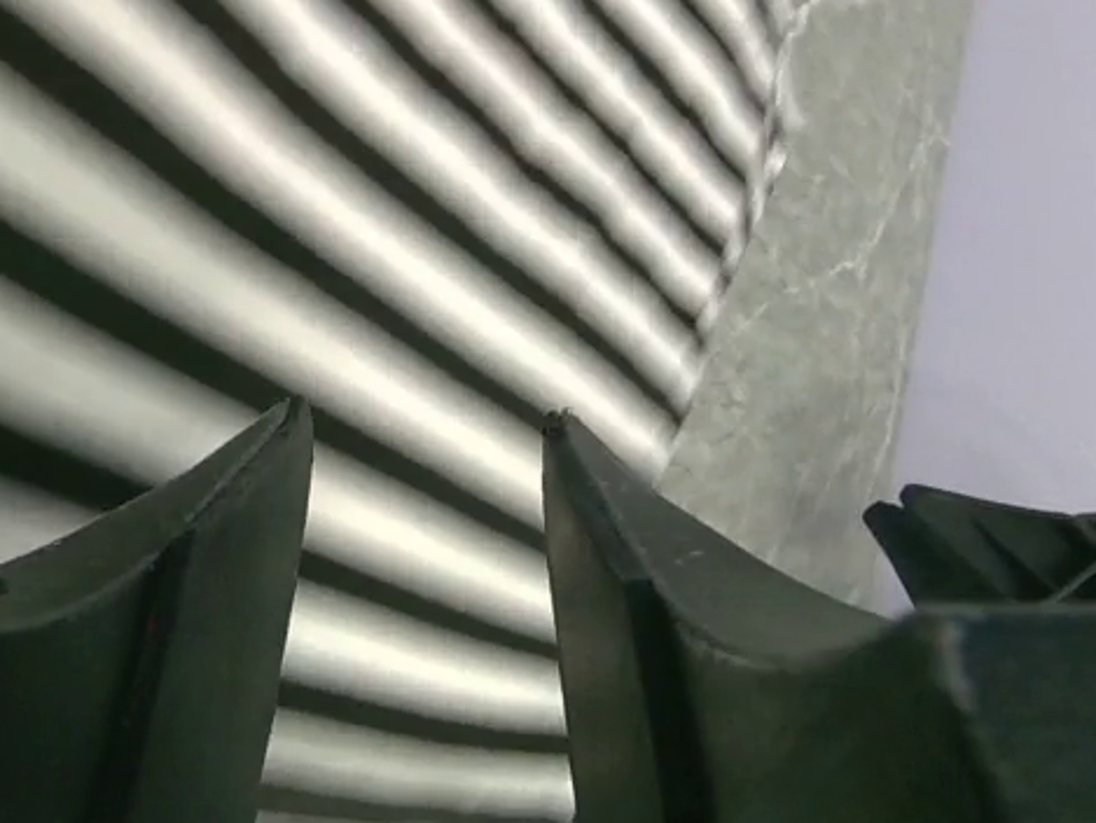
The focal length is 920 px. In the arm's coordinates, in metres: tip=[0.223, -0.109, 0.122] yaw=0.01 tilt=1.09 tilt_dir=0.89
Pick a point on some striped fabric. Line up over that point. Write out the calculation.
Striped fabric: at (171, 90)
Spot straight below the gripper: (79, 352)
Error right in the image ≈ 0.026 m
Error up in the image ≈ 0.065 m
Image right, in the arm's axes = (cos(yaw), sin(yaw)) = (cos(0.01), sin(0.01)) = (1.000, 0.010)
Image up, in the arm's axes = (-sin(yaw), cos(yaw)) = (-0.010, 1.000)
Move = error right × image right + error up × image up = 0.026 × (1.000, 0.010) + 0.065 × (-0.010, 1.000) = (0.025, 0.065) m
Goal = tip + move = (0.223, -0.109) + (0.025, 0.065) = (0.248, -0.044) m
Distance to move = √(0.025² + 0.065²) = 0.070 m
Lined up before moving (within 0.02 m)? 0.070 ≥ 0.02, so no
